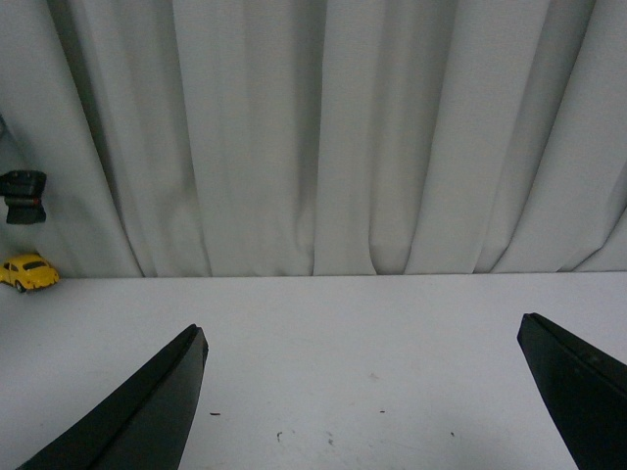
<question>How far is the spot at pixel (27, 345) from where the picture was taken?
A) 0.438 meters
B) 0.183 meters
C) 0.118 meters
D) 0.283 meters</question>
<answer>A)</answer>
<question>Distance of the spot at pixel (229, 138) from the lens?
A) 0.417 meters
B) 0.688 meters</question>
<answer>A)</answer>
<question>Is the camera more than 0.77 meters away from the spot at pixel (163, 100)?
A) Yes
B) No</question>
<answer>B)</answer>
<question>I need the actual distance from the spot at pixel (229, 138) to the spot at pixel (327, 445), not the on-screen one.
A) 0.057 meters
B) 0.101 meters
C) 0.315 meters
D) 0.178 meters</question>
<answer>C)</answer>
